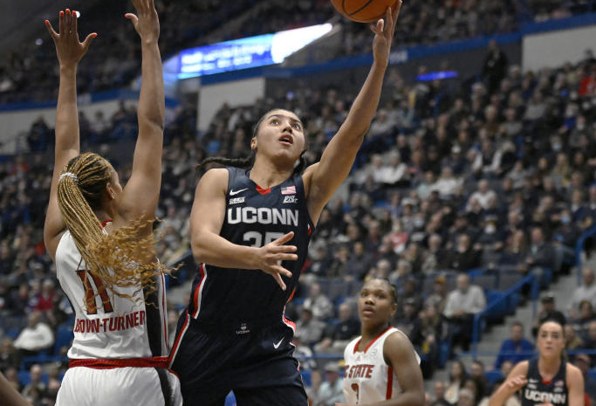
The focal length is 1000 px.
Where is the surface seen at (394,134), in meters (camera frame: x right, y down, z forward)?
(1.89, -1.35, 19.57)

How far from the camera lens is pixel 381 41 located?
4365 millimetres

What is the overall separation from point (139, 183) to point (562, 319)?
6.83m

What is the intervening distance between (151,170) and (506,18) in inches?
729

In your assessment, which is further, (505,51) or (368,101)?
(505,51)

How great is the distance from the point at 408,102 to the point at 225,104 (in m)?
5.12

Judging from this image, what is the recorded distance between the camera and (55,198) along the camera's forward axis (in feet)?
13.5

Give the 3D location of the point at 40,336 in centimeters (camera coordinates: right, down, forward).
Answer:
(-406, 211, 1562)

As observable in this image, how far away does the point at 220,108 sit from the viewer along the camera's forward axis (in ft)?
78.3

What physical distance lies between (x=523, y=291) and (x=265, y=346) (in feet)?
32.7

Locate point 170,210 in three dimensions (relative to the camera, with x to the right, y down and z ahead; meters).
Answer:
(-2.48, 0.15, 19.36)

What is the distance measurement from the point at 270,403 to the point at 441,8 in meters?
19.8

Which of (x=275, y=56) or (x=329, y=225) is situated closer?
(x=329, y=225)

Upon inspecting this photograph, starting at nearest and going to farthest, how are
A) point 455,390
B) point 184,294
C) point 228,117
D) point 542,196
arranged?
point 455,390
point 542,196
point 184,294
point 228,117

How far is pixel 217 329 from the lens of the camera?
4.29 m

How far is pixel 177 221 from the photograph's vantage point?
1882cm

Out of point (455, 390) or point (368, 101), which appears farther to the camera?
point (455, 390)

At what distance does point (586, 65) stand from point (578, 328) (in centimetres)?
716

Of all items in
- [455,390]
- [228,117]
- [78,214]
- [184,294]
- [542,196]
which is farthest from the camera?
[228,117]

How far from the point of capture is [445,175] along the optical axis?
53.9 feet

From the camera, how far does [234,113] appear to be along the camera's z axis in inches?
898

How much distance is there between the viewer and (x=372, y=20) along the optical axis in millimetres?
5149

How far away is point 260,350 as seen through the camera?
427 cm
